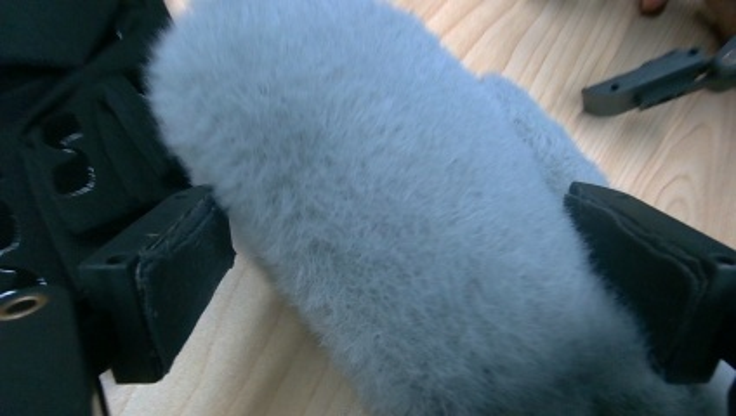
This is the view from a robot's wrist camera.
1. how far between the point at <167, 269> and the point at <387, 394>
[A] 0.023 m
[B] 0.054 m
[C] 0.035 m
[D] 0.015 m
B
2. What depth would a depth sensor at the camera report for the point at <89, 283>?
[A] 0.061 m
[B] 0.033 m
A
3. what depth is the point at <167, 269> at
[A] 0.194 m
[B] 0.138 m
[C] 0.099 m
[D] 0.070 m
D
